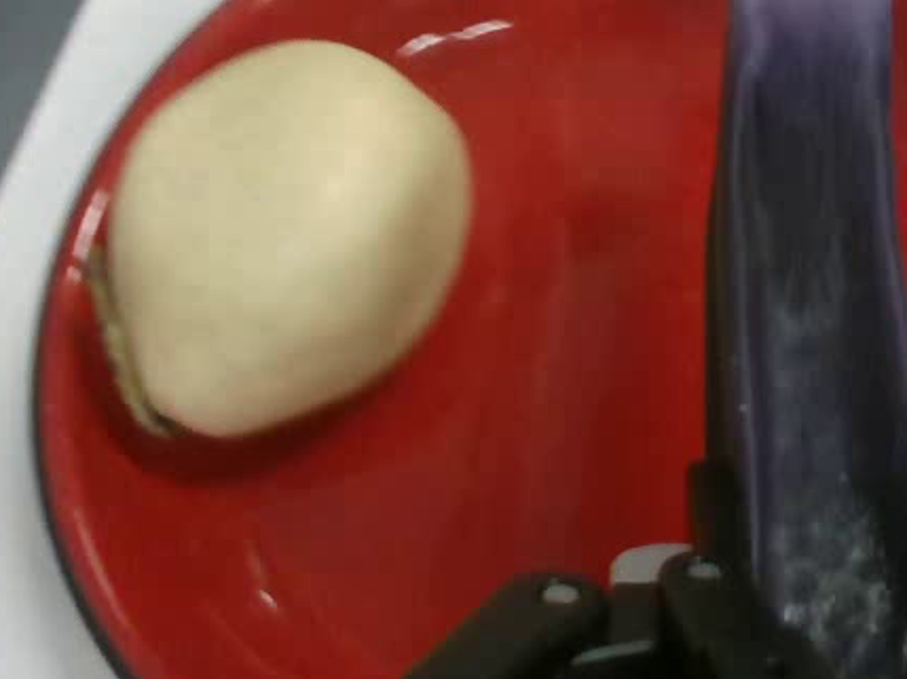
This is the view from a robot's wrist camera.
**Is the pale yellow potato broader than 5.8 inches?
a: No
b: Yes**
a

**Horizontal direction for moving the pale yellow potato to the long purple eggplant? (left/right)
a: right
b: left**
a

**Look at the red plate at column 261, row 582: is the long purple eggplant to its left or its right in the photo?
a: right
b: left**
a

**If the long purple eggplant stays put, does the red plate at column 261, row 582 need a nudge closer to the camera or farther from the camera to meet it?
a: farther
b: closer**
b

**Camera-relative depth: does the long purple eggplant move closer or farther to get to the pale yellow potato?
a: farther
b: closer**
a

